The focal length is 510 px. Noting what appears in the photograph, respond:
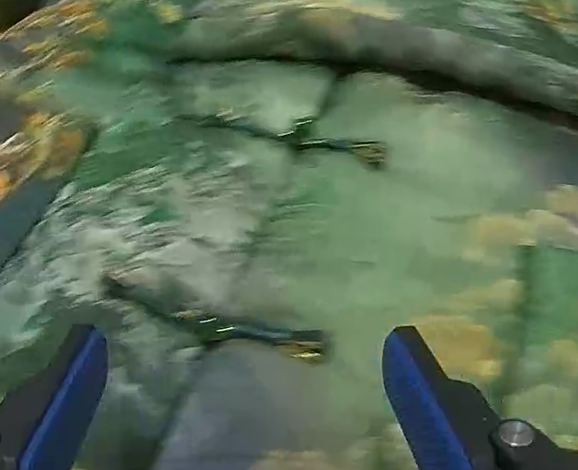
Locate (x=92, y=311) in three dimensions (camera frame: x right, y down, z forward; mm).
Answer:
(-69, 28, 168)

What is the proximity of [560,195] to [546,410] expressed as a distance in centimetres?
9.3

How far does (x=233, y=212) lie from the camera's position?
19.8 centimetres

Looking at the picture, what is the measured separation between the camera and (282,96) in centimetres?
23.7

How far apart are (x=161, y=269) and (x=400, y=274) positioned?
0.285ft

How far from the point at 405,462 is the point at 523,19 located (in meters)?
0.237

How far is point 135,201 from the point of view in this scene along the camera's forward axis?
20.0 cm

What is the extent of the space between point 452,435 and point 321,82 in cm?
19.6

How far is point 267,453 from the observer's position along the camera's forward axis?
0.148 meters

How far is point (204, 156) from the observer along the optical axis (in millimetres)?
214

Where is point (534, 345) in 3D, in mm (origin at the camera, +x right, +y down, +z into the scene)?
(86, 39, 158)

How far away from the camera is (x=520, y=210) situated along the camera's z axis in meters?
0.191

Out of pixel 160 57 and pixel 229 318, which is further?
pixel 160 57

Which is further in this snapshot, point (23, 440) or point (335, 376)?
point (335, 376)

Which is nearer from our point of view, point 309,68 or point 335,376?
point 335,376

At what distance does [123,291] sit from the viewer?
6.88 inches

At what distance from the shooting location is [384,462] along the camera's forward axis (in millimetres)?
146

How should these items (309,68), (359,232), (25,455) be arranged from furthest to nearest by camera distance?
(309,68)
(359,232)
(25,455)

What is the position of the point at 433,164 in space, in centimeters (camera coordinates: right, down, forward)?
(6.1, -2.9, 20.7)

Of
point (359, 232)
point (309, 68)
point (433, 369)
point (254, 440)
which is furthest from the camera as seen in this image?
point (309, 68)

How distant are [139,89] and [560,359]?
0.228 m

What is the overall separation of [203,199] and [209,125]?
44 mm

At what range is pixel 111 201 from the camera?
7.88 inches
